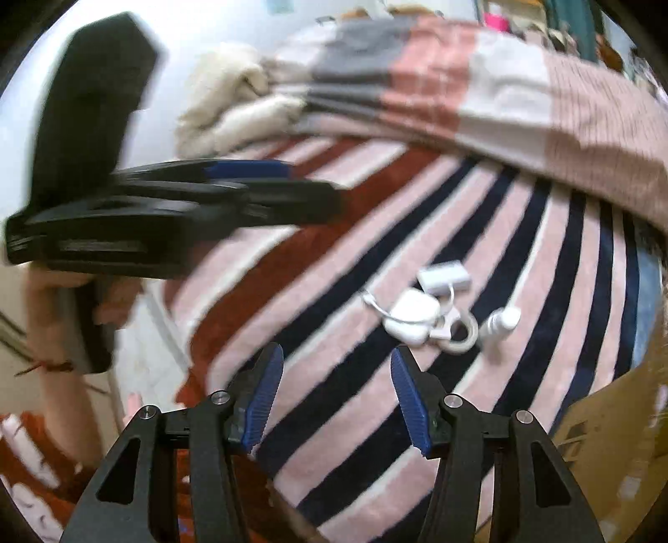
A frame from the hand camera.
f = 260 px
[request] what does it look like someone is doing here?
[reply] it looks like someone is using hand-held grippers to pick up or sort small things on a bed.
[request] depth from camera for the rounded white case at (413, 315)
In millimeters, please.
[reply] 225 millimetres
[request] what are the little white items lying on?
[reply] they're lying on a striped bed cover.
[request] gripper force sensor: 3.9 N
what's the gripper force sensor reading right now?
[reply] it's reading 3.9 N.
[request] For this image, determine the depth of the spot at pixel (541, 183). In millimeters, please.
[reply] 311 millimetres
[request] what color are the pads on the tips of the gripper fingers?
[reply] the pads on the fingertips are blue.
